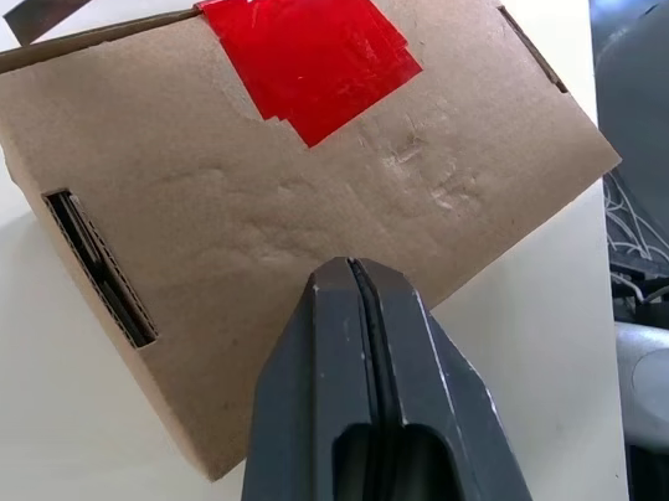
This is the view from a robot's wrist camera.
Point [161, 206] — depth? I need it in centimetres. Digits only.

9.6

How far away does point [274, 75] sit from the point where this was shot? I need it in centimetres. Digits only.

11.7

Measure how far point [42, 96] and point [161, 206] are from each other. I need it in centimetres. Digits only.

3.3

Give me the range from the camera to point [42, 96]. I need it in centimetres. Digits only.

9.5

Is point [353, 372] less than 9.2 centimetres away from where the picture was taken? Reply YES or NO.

YES

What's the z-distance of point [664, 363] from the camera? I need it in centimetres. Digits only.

37.3

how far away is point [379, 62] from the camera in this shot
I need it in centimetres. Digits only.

12.9

